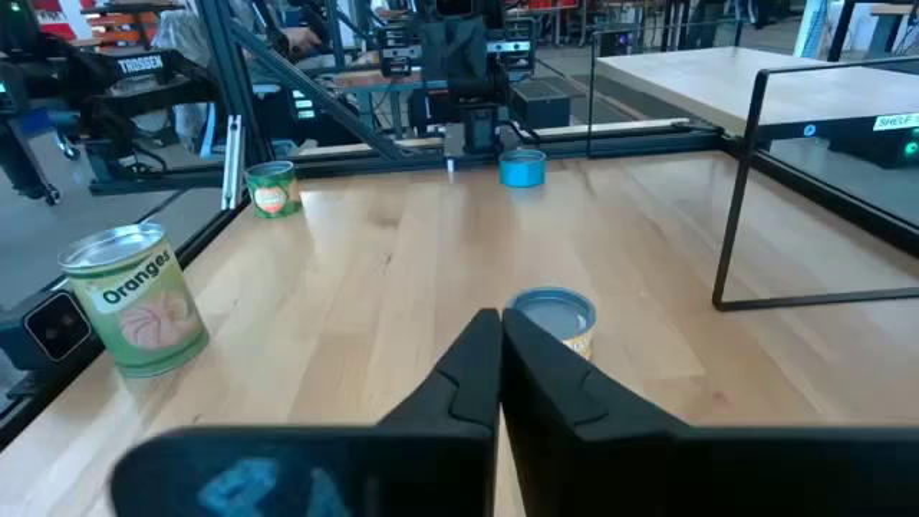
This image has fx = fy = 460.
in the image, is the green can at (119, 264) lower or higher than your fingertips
In the image, the green can at (119, 264) appears higher than the fingertips.

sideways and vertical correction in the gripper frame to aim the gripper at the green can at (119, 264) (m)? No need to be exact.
It's 0.24 m left and 0.06 m down.

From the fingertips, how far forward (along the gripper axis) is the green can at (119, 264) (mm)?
Looks like 197 mm.

